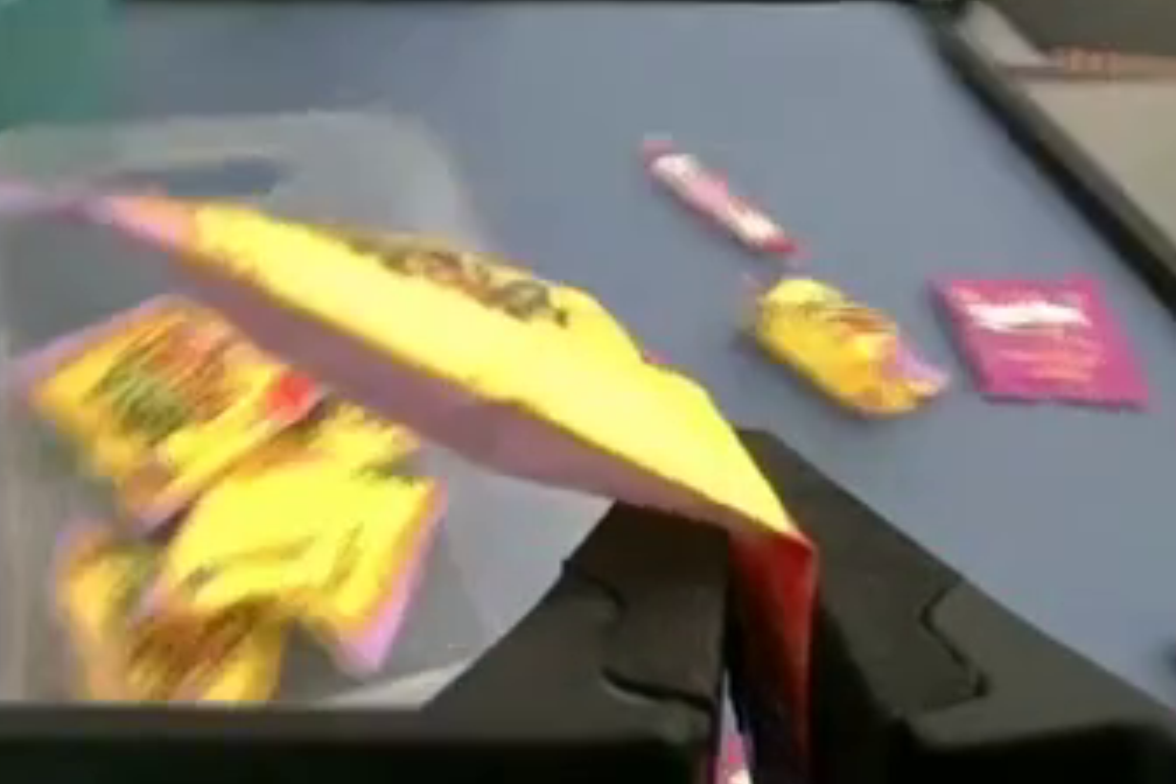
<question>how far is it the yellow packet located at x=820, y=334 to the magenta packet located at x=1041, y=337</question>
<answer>About 12.5 cm.</answer>
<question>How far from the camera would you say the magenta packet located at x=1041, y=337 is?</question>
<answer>50.4 cm or so.</answer>
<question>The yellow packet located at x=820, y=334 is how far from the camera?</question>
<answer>About 44.3 cm.</answer>
